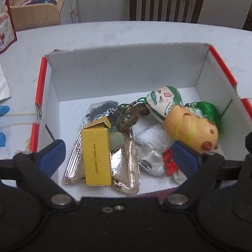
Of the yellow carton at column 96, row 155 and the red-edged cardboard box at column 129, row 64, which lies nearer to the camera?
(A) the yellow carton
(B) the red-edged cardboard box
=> A
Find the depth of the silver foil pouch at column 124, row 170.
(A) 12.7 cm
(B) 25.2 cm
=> B
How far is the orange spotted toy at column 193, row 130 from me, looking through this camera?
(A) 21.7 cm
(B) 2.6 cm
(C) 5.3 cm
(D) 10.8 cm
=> A
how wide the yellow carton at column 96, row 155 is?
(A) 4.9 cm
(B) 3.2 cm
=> B
